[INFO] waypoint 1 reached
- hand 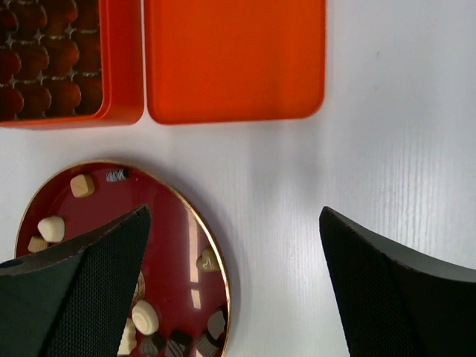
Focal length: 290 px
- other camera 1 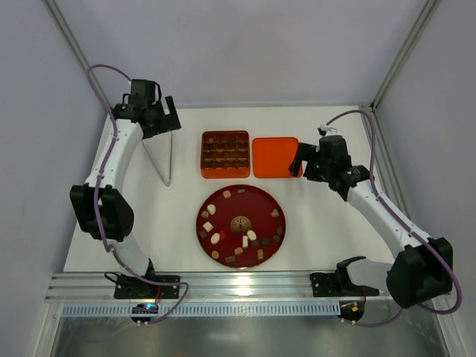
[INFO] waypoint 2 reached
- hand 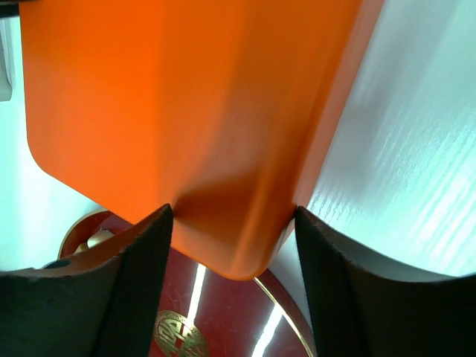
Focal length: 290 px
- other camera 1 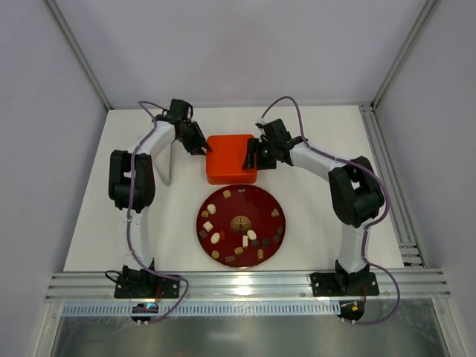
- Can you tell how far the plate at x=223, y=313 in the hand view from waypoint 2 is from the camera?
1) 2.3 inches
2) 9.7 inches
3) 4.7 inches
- 2
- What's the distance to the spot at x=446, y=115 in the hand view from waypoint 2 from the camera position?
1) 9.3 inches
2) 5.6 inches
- 2
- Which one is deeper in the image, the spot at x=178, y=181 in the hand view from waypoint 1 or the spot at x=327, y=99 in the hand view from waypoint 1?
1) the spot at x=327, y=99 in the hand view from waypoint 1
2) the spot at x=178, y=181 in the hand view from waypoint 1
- 2
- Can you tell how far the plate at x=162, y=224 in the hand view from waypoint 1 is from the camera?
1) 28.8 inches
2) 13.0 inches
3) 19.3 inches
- 2
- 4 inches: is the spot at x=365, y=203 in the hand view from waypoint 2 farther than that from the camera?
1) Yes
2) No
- 1
